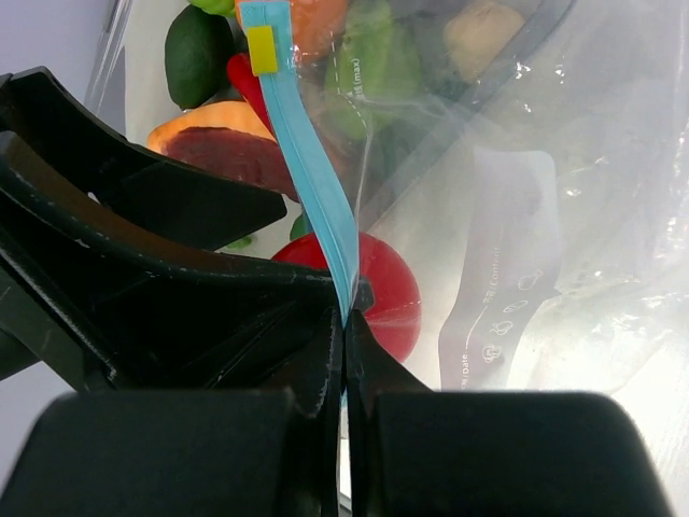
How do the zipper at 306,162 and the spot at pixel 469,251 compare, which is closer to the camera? the zipper at 306,162
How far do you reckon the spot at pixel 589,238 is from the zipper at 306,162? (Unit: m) 0.204 m
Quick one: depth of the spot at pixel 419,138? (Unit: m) 0.282 m
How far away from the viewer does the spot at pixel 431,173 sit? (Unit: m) 0.287 m
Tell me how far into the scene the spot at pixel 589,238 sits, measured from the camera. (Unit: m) 0.252 m
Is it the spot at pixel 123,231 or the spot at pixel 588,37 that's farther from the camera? the spot at pixel 588,37
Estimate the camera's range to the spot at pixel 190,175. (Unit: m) 0.194 m
